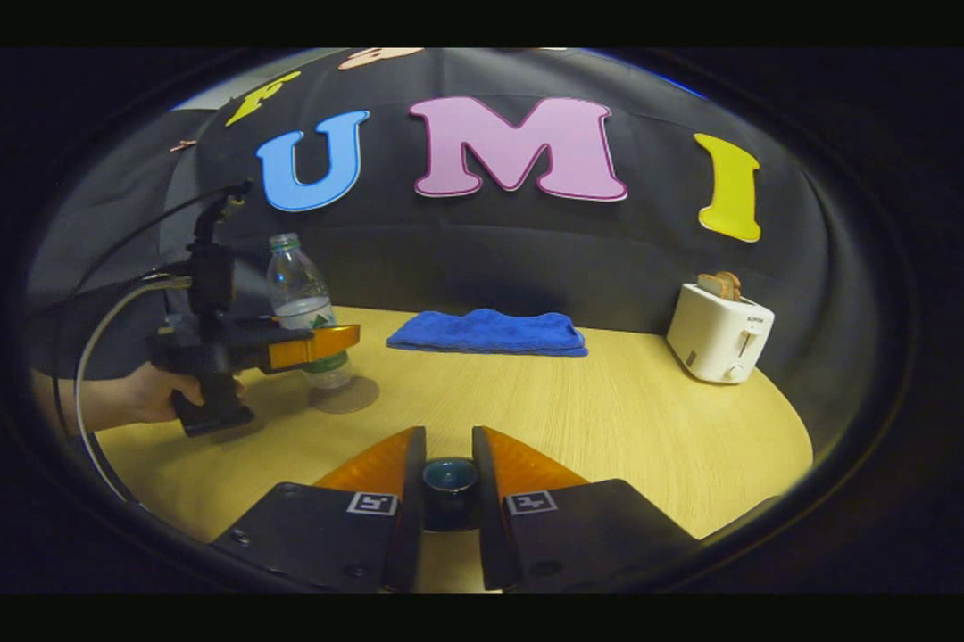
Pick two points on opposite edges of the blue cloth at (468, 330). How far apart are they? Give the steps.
True span ~ 34.6 cm
Edges: (398, 328), (582, 334)
Span in the image = sqrt((582 - 398)**2 + (334 - 328)**2) = 184 px
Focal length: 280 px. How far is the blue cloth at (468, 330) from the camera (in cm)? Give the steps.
Depth = focal length * true span / span in the image = 280 * 34.6 / 184 = 52.7 cm
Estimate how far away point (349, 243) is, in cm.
58.6
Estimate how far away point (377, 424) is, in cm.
30.6
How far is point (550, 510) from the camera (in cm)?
6.2
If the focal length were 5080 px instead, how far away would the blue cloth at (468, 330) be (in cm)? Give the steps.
Depth = focal length * true span / span in the image = 5080 * 34.6 / 184 = 955.3 cm
